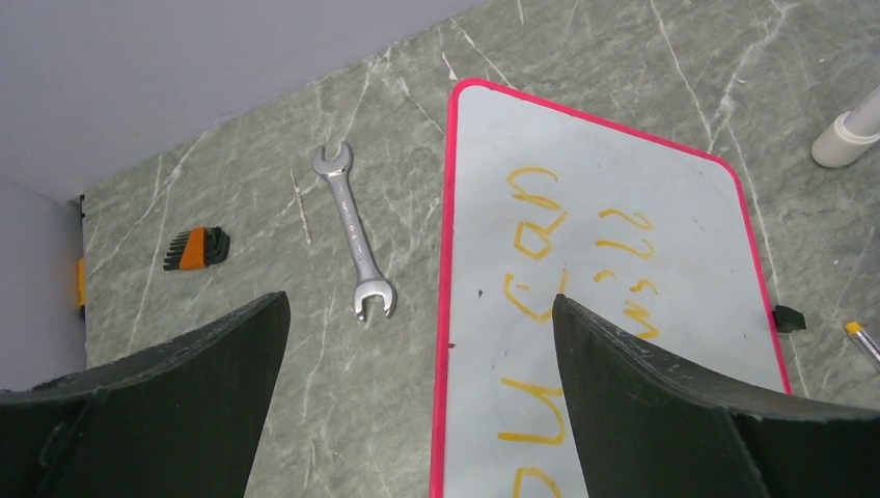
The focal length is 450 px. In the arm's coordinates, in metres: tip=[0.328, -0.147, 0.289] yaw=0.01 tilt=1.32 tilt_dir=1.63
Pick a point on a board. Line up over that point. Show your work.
Board: pixel (597, 213)
Where the gripper would land: (463, 363)
Offset right in the picture ≈ 0.092 m
Offset up in the picture ≈ 0.114 m
Picture right, in the arm's axes = (cos(yaw), sin(yaw)) = (cos(0.01), sin(0.01)) = (1.000, 0.010)
Picture up, in the arm's axes = (-sin(yaw), cos(yaw)) = (-0.010, 1.000)
Move = offset right * picture right + offset up * picture up = 0.092 * (1.000, 0.010) + 0.114 * (-0.010, 1.000) = (0.091, 0.115) m
Goal = tip + move = (0.328, -0.147) + (0.091, 0.115) = (0.419, -0.032) m
Distance to move = sqrt(0.091^2 + 0.115^2) = 0.147 m
Lined up before moving (within 0.02 m)? 0.147 >= 0.02, so no
